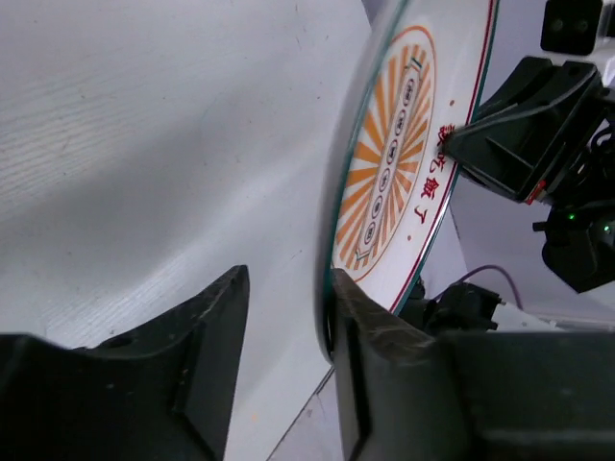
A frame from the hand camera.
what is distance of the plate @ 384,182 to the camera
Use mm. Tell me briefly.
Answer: Measured from the camera, the plate @ 384,182 is 190 millimeters away.
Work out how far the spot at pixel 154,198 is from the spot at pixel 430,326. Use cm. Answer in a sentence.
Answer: As the crow flies, the spot at pixel 154,198 to the spot at pixel 430,326 is 39.5 centimeters.
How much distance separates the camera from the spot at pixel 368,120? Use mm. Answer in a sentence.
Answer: Relative to the camera, the spot at pixel 368,120 sits at a depth of 152 millimeters.
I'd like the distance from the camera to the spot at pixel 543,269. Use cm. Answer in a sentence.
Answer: Measured from the camera, the spot at pixel 543,269 is 73.0 centimeters away.
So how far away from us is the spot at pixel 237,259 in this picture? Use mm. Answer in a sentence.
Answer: The camera sees the spot at pixel 237,259 at a depth of 387 millimeters.
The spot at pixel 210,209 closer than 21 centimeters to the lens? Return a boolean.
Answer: False
